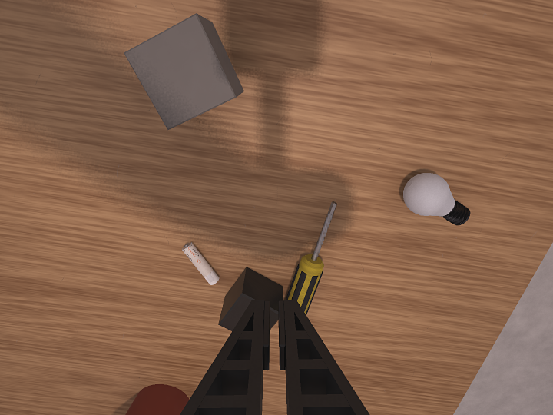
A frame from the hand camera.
**Question:** What depth does the camera see the spot at pixel (x=110, y=310) at?
**Answer:** The range from the camera to the spot at pixel (x=110, y=310) is 33 cm.

**Question:** Give me the range from the camera to the screwdriver seen at (x=309, y=270).
**Answer:** Seen from the camera, the screwdriver seen at (x=309, y=270) lies at a depth of 28 cm.

**Question:** Which would the camera see as farther away: the cube seen at (x=247, y=292) or the block seen at (x=185, y=71)?
**Answer:** Given the cube seen at (x=247, y=292) and the block seen at (x=185, y=71), the farther one from the lens is the cube.

**Question:** How much extra distance from the camera does the battery seen at (x=200, y=263) have compared with the spot at pixel (x=448, y=93)?
**Answer:** Measured from the camera, the battery seen at (x=200, y=263) sits behind the spot at pixel (x=448, y=93) by 5 cm.

